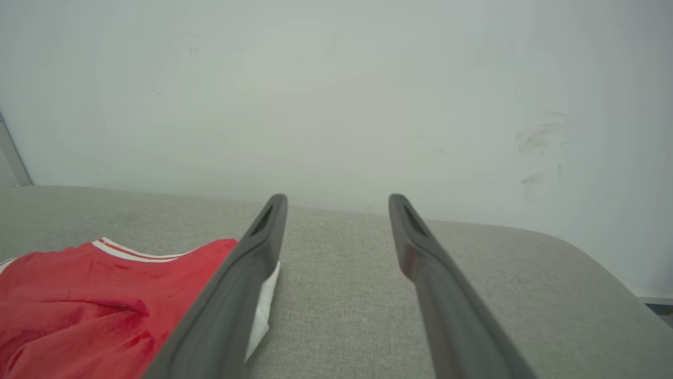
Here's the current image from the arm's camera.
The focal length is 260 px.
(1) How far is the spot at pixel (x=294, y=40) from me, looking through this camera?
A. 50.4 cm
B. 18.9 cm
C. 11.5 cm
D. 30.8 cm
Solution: A.
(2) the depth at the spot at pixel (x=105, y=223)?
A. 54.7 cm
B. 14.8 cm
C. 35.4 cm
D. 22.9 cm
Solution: C.
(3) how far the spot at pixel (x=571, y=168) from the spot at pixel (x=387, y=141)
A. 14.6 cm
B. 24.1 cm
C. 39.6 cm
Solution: C.
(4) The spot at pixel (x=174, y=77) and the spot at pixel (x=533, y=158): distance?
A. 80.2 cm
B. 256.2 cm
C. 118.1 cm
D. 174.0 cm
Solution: A.
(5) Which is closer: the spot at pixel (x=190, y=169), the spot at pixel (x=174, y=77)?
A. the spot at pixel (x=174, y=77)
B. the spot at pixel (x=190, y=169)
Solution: A.
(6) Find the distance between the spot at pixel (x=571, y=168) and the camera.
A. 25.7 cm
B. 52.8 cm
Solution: B.
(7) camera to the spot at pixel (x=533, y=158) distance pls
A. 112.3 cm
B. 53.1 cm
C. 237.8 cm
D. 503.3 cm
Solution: B.
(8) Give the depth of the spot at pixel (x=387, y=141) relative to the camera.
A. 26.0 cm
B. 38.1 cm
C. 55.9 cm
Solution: C.
